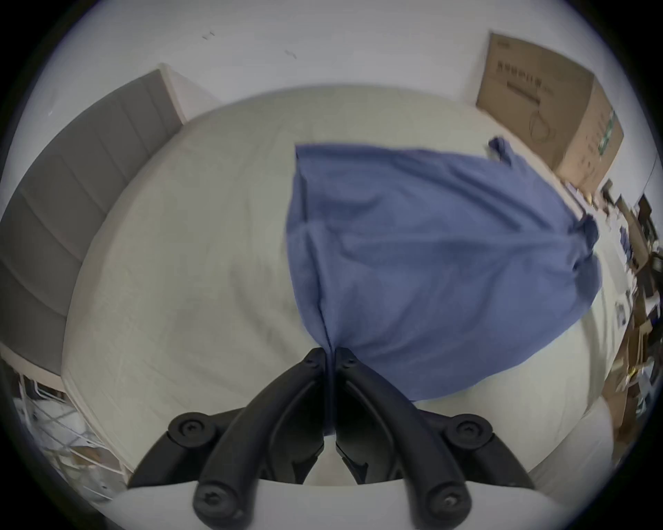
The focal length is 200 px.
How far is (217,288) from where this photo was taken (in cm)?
17.8

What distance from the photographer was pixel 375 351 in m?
0.137

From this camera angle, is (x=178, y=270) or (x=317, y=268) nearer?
(x=317, y=268)

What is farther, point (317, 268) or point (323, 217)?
point (323, 217)

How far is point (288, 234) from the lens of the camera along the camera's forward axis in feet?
0.635

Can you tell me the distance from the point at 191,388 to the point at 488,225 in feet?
1.246

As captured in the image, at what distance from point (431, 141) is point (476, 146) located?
14.0 cm

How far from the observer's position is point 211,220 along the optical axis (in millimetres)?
225

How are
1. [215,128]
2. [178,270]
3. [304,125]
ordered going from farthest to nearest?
[215,128], [304,125], [178,270]

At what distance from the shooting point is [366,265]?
0.566 feet

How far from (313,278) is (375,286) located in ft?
0.171

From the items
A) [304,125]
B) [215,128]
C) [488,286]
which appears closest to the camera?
[488,286]

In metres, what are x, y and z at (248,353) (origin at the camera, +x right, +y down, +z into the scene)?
(-0.072, 0.076, 0.149)

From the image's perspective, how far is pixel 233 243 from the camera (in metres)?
0.204

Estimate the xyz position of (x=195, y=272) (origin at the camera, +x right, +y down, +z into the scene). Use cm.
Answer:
(-15.5, 0.8, 18.9)

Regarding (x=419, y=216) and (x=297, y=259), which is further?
(x=419, y=216)

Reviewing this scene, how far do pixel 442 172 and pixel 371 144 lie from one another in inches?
5.02

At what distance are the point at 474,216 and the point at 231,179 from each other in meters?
0.356

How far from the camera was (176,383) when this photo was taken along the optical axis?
130 mm

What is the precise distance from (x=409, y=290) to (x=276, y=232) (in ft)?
0.483

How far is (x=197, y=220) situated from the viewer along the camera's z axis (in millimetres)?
228

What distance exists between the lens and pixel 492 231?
191 mm

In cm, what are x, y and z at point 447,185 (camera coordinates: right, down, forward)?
(16.0, -11.1, 22.6)
